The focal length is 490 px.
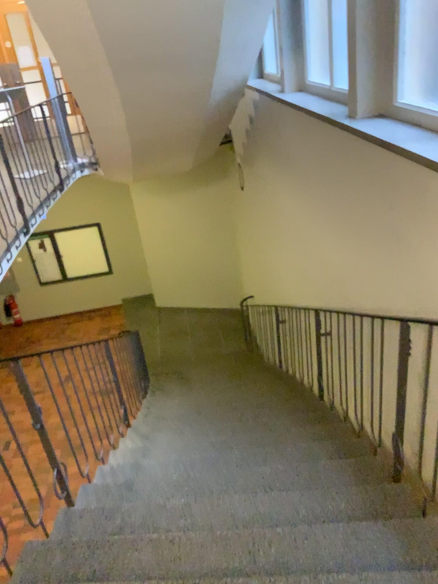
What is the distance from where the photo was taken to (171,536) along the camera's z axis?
192cm

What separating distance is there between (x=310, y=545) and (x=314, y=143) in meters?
2.53

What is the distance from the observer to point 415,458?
7.88 feet

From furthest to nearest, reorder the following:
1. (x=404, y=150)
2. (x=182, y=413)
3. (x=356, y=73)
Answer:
(x=182, y=413), (x=356, y=73), (x=404, y=150)

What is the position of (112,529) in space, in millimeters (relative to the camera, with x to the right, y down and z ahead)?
(-439, 1008, 2020)

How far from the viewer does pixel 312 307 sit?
425 cm

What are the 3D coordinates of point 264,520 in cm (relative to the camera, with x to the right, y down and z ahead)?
(19, 97, 202)

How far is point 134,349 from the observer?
489cm

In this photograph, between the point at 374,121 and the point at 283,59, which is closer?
the point at 374,121

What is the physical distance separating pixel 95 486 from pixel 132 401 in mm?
1606

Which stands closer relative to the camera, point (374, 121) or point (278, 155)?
point (374, 121)

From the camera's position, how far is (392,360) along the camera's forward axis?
2.60 meters

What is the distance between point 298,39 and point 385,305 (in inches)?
107

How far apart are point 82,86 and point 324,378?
301 centimetres

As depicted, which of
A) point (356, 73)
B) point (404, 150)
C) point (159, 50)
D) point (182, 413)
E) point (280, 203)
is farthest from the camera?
point (280, 203)

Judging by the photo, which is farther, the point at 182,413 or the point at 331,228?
the point at 182,413

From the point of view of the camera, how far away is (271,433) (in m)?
3.33

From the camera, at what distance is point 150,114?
4258mm

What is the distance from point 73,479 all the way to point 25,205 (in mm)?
2936

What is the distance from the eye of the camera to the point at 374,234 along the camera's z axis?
8.81 feet

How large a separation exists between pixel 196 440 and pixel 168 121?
9.24ft

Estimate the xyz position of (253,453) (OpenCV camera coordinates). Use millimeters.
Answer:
(211, 1007, 2920)

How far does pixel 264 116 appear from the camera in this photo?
4430 millimetres
